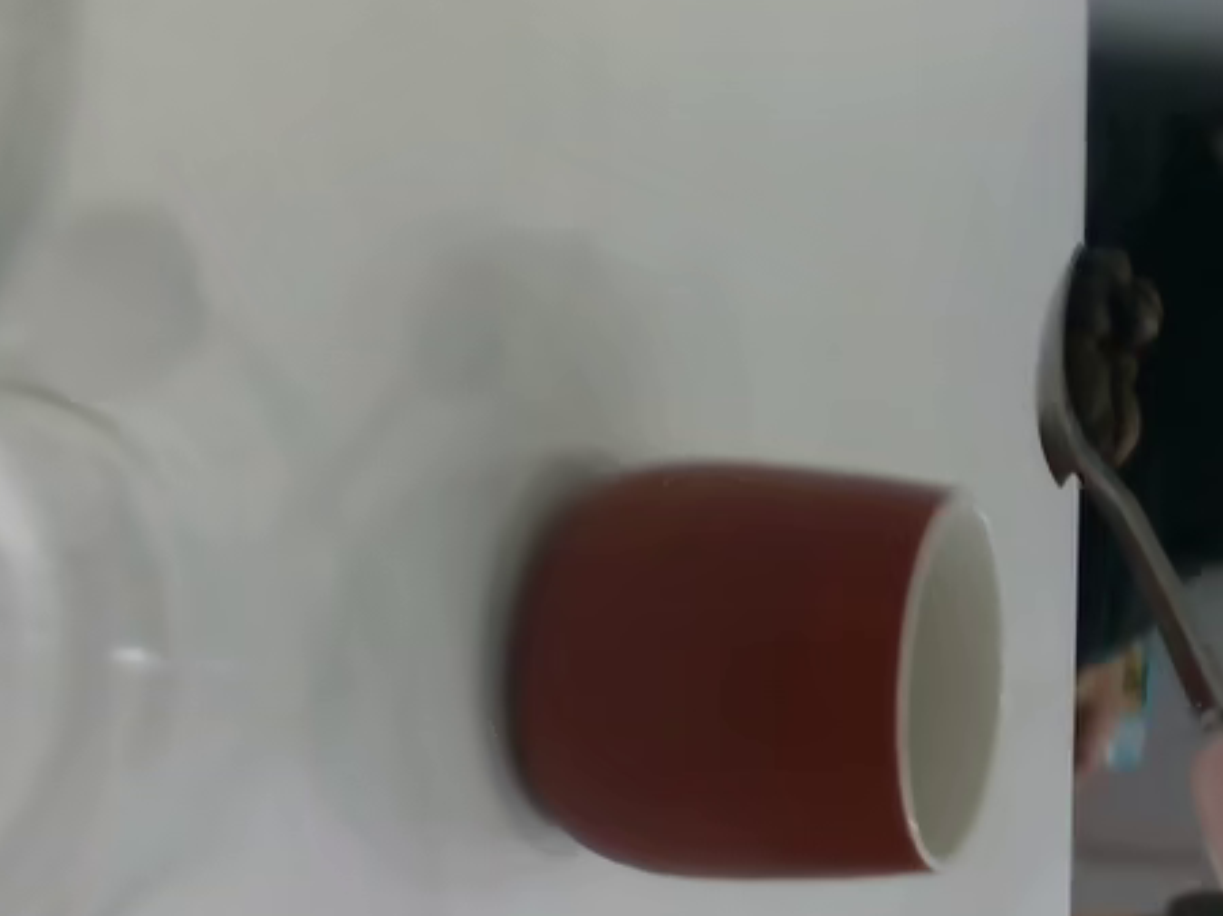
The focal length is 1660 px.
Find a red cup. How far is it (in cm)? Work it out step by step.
Location: (754, 653)
Endpoints: (754, 468), (754, 876)
Apparent span = 876 - 468 = 408 px
Physical span ~ 8.5 cm
Distance = focal length * physical span / apparent span = 1660 * 8.5 / 408 = 34.6 cm
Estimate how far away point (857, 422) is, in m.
0.56
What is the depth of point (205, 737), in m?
0.27
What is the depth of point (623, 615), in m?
0.33
